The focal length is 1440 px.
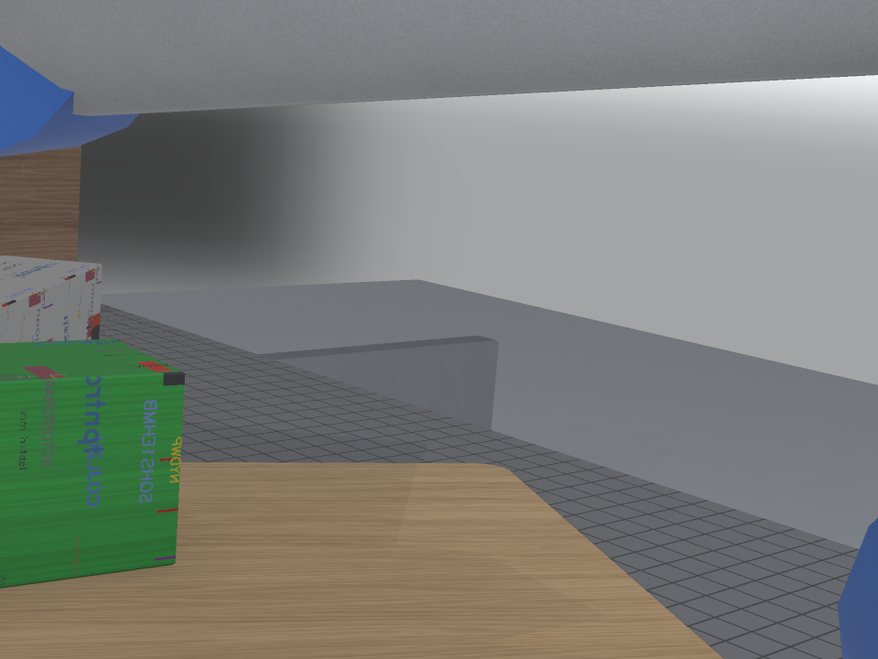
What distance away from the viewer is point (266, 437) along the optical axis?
0.78 m

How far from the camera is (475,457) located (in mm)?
773

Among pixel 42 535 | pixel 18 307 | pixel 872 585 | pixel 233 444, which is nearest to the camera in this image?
pixel 872 585

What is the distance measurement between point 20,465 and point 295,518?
150 millimetres

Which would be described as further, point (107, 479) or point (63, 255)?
point (63, 255)

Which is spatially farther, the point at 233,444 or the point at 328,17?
the point at 233,444

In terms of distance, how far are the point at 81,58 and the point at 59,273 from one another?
39.6 cm

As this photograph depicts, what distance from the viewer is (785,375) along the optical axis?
202.64 inches

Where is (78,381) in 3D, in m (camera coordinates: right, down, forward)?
(-0.133, 0.019, 0.530)

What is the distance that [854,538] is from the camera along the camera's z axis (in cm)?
323.7

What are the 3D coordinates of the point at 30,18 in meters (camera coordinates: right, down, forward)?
(-0.097, -0.073, 0.340)

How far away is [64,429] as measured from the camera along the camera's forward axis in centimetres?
53.0

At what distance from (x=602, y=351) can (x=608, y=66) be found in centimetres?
511.4

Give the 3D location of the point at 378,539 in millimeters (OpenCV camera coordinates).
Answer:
(-26, 90, 619)

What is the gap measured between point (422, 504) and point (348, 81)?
396mm

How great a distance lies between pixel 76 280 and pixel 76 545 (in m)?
0.21

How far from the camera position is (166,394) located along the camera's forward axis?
55.1 centimetres

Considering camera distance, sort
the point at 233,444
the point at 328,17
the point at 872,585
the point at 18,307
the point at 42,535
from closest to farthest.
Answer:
the point at 872,585 → the point at 328,17 → the point at 42,535 → the point at 18,307 → the point at 233,444

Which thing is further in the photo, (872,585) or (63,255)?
(63,255)

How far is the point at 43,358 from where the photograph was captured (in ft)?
1.83

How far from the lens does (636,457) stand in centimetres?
381.0

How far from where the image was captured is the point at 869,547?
0.903 ft

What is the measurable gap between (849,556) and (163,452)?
0.31 meters
